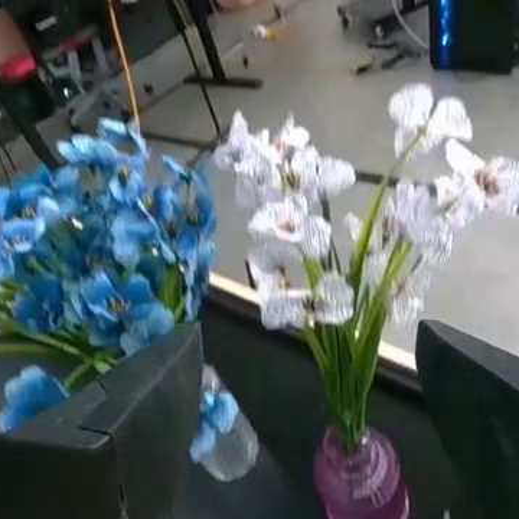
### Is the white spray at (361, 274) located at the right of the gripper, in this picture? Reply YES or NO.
YES

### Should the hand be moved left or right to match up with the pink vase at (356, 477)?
right

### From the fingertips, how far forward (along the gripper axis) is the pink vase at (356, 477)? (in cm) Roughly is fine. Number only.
14

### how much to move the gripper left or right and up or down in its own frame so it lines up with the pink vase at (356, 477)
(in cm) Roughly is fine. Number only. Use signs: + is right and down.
4, 19

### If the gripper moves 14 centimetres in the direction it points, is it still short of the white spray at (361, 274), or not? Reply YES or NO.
NO

